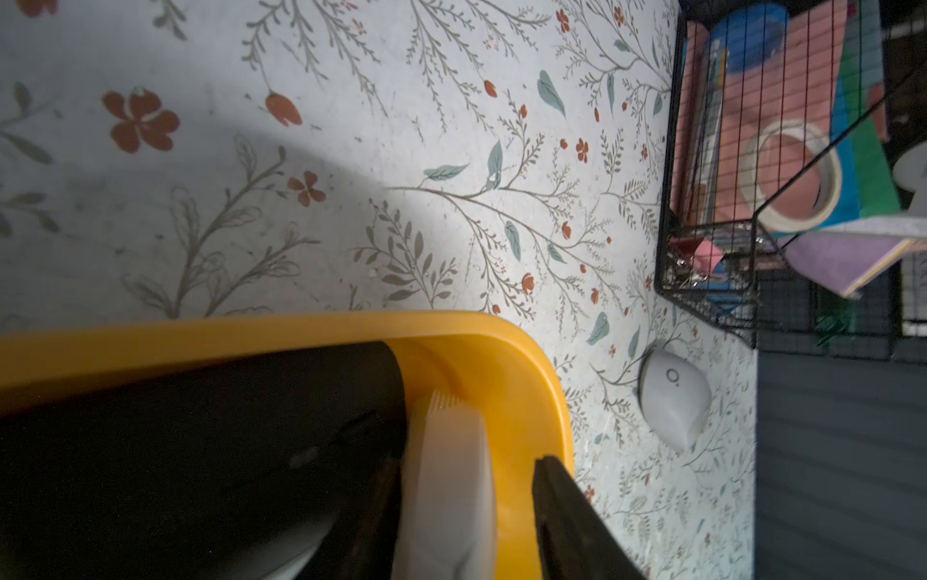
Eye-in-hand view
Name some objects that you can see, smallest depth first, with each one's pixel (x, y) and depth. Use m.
1. white computer mouse: [675, 396]; 0.278 m
2. white tape roll: [830, 169]; 0.287 m
3. pink paper: [707, 256]; 0.300 m
4. pink paper: [799, 81]; 0.318 m
5. blue tape roll: [751, 35]; 0.318 m

